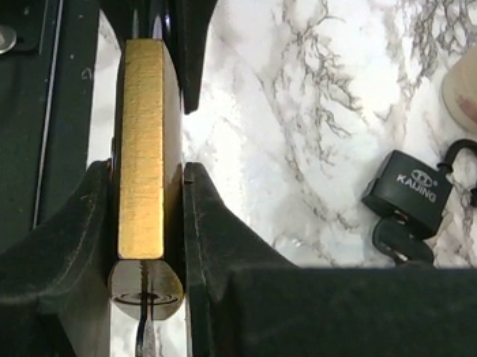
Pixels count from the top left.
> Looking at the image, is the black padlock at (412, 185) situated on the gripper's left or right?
right
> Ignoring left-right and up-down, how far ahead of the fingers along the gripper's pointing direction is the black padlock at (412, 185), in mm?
131 millimeters
